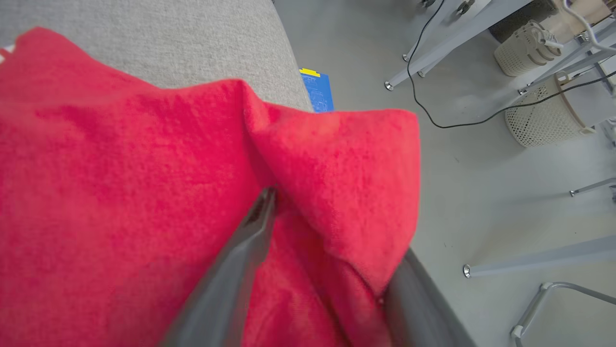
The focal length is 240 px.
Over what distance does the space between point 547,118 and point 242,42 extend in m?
1.667

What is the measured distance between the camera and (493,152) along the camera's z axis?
1.143 meters

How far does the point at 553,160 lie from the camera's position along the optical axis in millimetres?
1309

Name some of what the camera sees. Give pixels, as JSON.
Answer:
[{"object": "red garment", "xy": [120, 193]}, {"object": "blue-and-yellow marker", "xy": [317, 89]}]

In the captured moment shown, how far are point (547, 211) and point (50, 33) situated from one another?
5.558ft

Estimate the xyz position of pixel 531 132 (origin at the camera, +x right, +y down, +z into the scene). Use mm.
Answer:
(1271, -221, 1291)

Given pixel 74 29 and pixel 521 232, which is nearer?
pixel 74 29

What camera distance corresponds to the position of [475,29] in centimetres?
64.1

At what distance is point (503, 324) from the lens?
0.782 meters

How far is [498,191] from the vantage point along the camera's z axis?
3.393ft

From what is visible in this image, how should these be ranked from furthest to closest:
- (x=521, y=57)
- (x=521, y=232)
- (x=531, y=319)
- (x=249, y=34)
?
(x=521, y=57) > (x=521, y=232) > (x=531, y=319) > (x=249, y=34)

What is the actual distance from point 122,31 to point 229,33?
3.00 inches

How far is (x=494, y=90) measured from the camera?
1385mm

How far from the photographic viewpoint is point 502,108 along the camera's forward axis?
1.366 metres

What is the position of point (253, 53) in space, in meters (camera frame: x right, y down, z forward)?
(-0.045, -0.100, 0.198)

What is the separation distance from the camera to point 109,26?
140 millimetres

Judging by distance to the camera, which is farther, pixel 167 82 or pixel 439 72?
pixel 439 72
